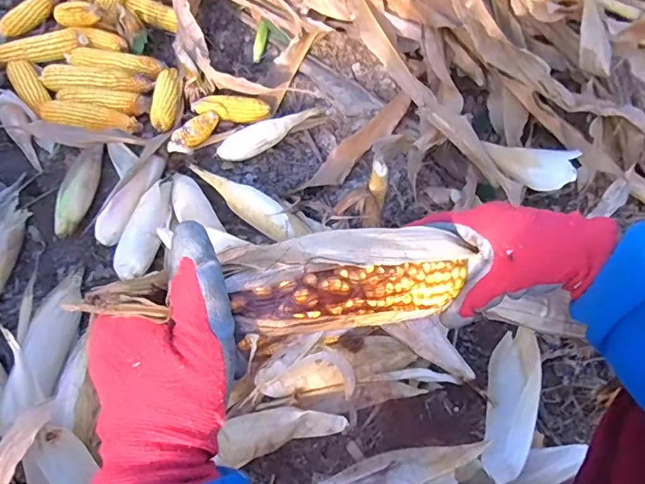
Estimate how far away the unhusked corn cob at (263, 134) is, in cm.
103.5
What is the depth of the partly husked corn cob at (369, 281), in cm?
32.6
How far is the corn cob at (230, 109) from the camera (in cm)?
107.4
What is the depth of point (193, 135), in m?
1.01
